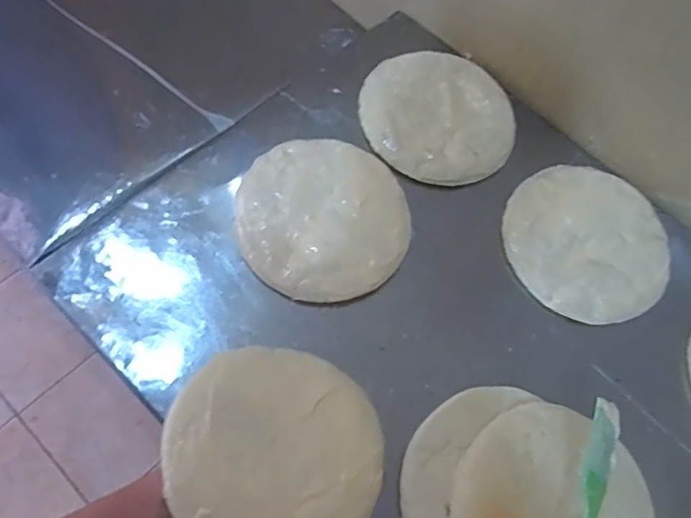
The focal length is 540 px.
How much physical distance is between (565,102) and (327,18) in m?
0.400

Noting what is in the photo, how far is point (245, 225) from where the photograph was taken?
1.983ft

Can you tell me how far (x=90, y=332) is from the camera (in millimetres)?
561

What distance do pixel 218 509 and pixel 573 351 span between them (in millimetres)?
419

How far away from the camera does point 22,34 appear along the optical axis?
802 millimetres

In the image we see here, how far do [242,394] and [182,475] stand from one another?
0.081 m

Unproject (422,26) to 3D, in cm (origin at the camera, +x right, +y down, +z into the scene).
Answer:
(11.2, -33.9, 79.1)

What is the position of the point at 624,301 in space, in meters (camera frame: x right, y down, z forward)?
(0.321, 0.049, 0.625)

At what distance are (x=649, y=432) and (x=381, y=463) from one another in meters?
0.301

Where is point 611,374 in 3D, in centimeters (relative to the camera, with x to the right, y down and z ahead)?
(30.1, 13.0, 61.4)

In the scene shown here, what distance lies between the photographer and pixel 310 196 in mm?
623

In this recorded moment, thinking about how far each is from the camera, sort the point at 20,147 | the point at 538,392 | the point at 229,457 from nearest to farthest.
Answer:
the point at 229,457 < the point at 538,392 < the point at 20,147

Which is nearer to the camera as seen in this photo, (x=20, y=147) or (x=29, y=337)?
(x=20, y=147)

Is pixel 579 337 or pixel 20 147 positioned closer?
pixel 579 337

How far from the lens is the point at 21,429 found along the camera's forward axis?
1230 mm

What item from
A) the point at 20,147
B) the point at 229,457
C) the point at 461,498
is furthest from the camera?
the point at 20,147

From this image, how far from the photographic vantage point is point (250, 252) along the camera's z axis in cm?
59.6

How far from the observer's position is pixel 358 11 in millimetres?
816

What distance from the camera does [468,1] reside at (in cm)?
73.9

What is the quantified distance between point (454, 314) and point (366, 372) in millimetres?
121

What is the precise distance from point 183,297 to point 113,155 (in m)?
0.277

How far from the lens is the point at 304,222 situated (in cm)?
61.2

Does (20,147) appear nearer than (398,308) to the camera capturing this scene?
No
